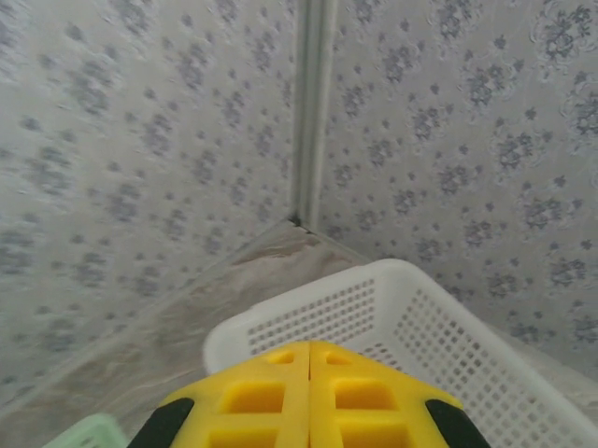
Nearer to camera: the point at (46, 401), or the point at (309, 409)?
The point at (309, 409).
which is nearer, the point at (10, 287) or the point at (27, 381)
The point at (10, 287).
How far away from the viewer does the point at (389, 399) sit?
6.6 centimetres.
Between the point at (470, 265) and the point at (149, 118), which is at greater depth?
The point at (470, 265).
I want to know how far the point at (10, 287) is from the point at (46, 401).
14.1 centimetres.
